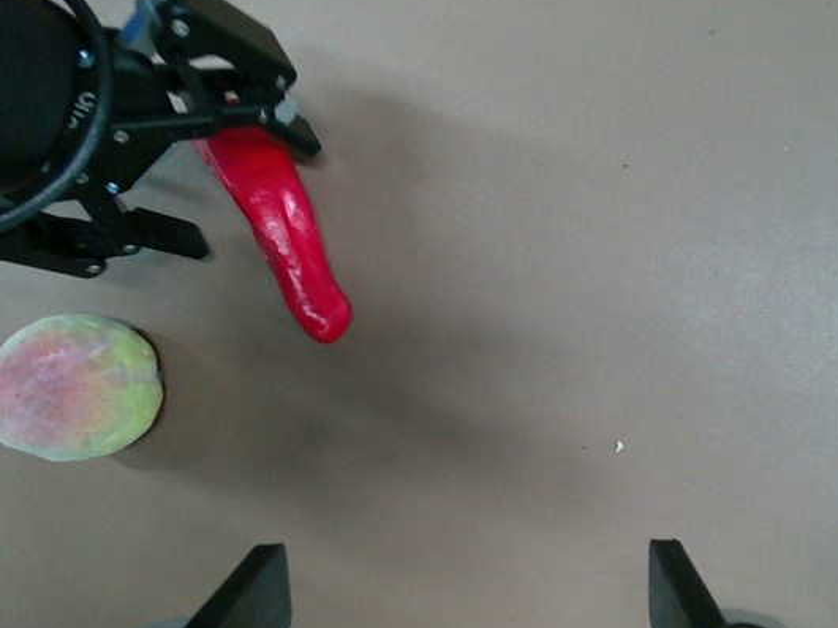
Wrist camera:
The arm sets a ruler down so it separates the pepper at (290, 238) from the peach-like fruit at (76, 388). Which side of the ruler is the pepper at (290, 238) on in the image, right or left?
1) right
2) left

1) right

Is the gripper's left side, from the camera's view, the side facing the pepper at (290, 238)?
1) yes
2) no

1) yes

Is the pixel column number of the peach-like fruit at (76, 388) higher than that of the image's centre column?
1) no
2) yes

1) no

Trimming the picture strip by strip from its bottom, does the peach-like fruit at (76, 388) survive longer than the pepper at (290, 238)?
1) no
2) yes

1) no

